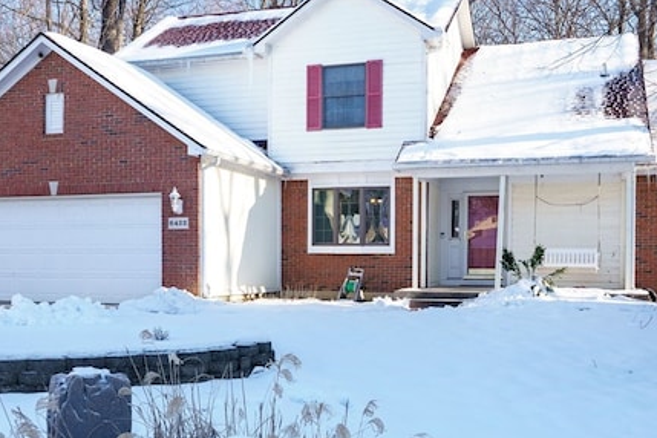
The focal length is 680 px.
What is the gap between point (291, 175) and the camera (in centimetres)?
1531

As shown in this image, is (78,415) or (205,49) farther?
(205,49)

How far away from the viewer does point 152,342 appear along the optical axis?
7.22 meters

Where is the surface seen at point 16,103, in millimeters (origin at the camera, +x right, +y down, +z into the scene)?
(-6517, -2415, 14362)

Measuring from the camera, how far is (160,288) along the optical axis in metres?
12.2

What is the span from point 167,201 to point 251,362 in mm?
6646

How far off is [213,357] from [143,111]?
7.64 metres

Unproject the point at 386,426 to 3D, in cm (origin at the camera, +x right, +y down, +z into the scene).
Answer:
(48, 171, 563)

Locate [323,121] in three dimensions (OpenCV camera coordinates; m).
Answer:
(-0.10, -2.15, 15.07)

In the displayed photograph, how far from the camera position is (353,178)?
14933 mm

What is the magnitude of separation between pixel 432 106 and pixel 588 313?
686 centimetres

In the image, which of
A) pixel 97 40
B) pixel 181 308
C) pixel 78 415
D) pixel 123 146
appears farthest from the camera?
pixel 97 40

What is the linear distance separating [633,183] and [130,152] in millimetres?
9552

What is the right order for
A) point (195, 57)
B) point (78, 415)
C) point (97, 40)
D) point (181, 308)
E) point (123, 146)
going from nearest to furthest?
1. point (78, 415)
2. point (181, 308)
3. point (123, 146)
4. point (195, 57)
5. point (97, 40)

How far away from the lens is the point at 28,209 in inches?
571

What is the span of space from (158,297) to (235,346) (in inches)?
172

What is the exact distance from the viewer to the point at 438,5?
1616 centimetres

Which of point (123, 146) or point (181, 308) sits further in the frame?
point (123, 146)

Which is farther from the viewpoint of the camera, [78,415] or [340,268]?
[340,268]

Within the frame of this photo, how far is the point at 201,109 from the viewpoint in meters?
16.4

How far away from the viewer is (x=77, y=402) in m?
4.26

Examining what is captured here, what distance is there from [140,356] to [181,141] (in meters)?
7.04

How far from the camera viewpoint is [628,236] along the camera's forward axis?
12365 millimetres
